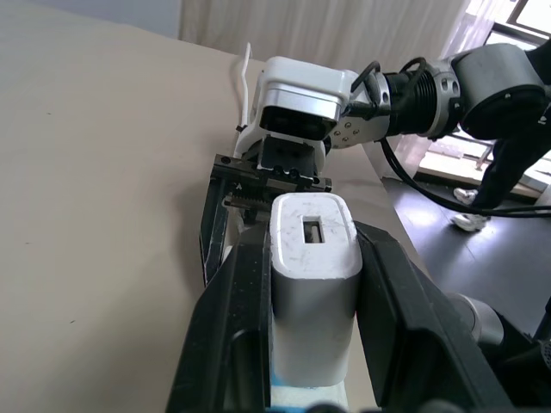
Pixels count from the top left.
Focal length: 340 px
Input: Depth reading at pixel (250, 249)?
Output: 8.0 centimetres
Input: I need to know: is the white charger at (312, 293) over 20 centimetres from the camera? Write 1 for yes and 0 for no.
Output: 0
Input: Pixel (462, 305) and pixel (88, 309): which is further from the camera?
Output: pixel (462, 305)
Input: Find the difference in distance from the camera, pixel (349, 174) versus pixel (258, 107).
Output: 17.7 centimetres
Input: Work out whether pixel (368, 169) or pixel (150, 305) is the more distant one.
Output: pixel (368, 169)
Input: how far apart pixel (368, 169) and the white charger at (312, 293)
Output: 31.8 centimetres
